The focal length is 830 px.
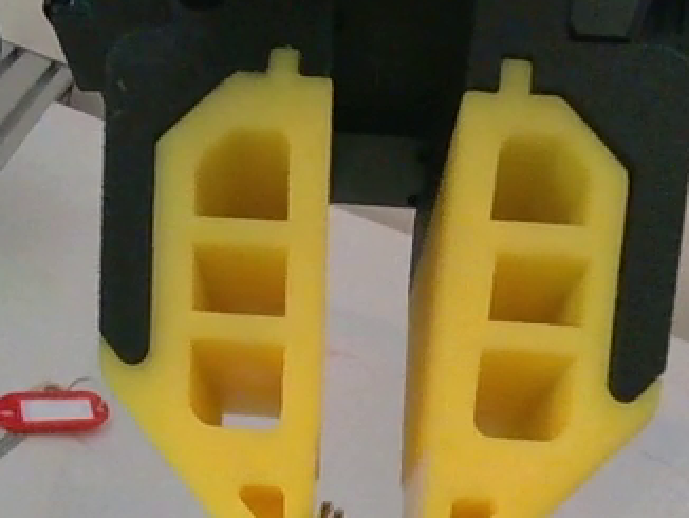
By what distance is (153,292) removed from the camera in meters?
0.094

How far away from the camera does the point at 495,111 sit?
3.82 inches

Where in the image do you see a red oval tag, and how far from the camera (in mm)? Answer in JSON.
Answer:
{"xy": [47, 413], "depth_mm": 344}

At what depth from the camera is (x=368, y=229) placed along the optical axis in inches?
25.62

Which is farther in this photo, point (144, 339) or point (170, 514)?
point (170, 514)

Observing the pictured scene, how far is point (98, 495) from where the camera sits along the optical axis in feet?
1.070

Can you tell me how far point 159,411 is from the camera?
3.66 inches

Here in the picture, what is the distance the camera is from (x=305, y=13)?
0.334ft

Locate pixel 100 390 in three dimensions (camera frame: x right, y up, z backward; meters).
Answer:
(-0.114, -0.061, -0.378)

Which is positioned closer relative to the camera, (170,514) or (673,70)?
(673,70)

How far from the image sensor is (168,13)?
11.5 cm

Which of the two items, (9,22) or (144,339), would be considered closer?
(144,339)

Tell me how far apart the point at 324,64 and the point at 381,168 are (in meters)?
0.047

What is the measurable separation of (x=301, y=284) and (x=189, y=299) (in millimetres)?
13

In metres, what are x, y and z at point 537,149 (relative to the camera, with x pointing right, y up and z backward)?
(0.022, 0.012, -0.098)

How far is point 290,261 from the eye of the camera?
94 millimetres

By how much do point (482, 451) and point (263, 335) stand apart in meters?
0.028

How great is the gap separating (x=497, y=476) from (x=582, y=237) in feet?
0.094
